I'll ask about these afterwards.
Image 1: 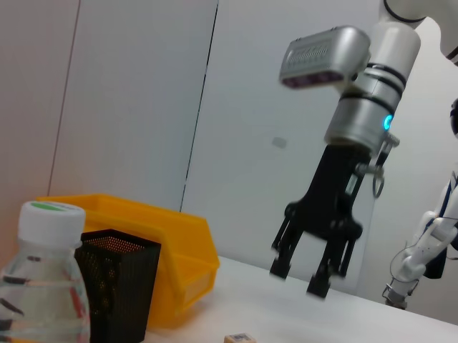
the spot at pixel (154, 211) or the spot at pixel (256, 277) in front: spot at pixel (154, 211)
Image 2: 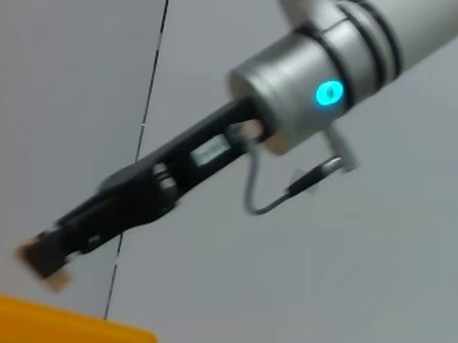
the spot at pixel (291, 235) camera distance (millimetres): 914
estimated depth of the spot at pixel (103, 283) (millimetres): 949
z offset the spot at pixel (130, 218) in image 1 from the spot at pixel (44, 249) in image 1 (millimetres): 454
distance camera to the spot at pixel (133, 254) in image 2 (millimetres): 961
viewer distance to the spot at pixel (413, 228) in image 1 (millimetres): 2525
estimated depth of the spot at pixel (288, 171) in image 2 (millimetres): 921
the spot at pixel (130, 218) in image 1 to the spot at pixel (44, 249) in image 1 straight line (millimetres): 458
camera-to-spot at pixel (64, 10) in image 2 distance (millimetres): 793
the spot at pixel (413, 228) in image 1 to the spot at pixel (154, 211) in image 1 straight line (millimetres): 2220
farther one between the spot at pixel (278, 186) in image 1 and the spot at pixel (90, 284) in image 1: spot at pixel (278, 186) in image 1
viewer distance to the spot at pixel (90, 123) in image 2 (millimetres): 865
